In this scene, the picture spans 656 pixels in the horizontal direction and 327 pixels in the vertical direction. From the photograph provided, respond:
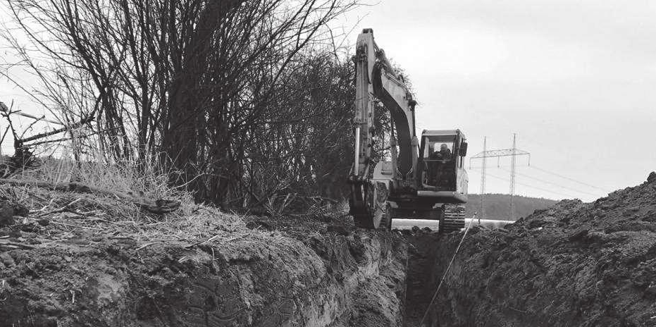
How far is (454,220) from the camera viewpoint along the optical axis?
13.4 m

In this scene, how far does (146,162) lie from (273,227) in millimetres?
1621

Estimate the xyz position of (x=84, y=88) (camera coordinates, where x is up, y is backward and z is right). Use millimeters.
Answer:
(857, -6490, -2776)

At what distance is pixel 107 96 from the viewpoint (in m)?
6.34

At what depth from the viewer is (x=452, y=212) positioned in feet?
44.3

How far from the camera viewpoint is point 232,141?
7.30 m

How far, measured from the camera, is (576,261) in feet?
22.2

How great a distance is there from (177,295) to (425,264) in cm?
1154

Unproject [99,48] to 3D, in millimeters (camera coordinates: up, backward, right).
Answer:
(1274, -6283, -2525)

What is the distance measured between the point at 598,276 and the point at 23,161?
592 centimetres

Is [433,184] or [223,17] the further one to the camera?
[433,184]

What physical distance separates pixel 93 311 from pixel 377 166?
35.0 ft

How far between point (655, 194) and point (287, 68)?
6.60 metres

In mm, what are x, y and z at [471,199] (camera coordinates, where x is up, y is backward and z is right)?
(-2680, -41675, 10565)

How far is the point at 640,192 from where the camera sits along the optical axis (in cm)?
1053

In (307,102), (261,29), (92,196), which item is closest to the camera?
(92,196)

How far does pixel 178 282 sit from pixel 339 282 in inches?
148

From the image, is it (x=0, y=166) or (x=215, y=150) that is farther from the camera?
(x=215, y=150)

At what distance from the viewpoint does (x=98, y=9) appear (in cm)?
613

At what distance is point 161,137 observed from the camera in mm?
6489

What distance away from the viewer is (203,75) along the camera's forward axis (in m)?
6.53

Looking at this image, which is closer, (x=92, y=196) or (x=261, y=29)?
(x=92, y=196)

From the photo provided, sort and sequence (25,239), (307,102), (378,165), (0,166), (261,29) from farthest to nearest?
(378,165) → (307,102) → (261,29) → (0,166) → (25,239)
